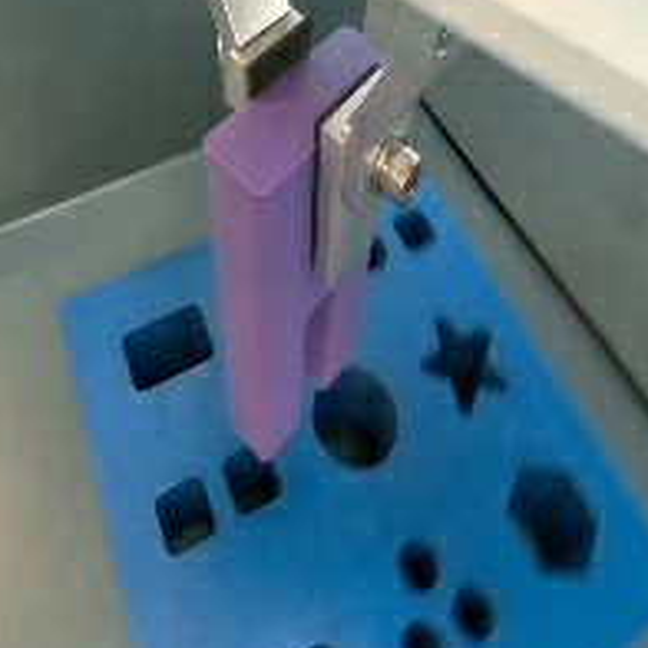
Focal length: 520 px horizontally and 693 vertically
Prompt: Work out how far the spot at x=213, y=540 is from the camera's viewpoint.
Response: 222 millimetres

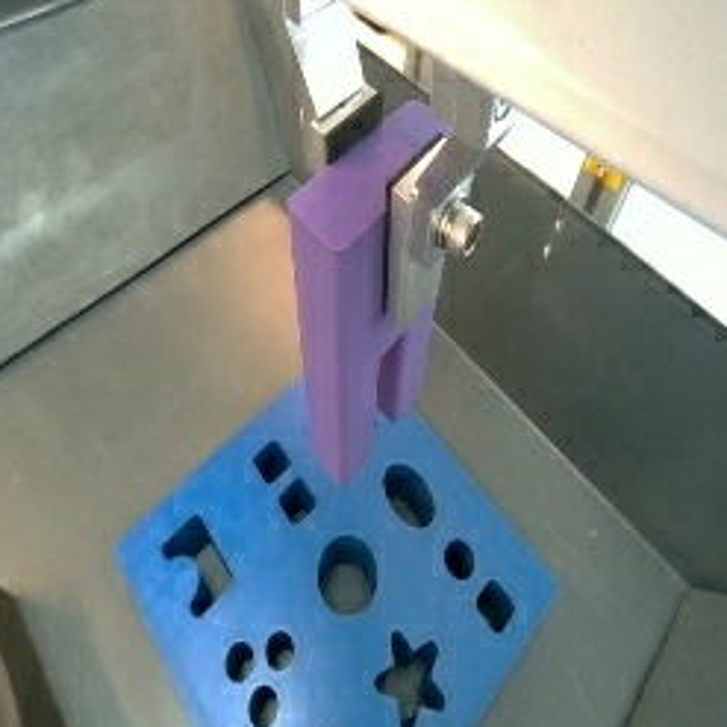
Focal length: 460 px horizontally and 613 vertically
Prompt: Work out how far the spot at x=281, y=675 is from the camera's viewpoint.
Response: 294 millimetres

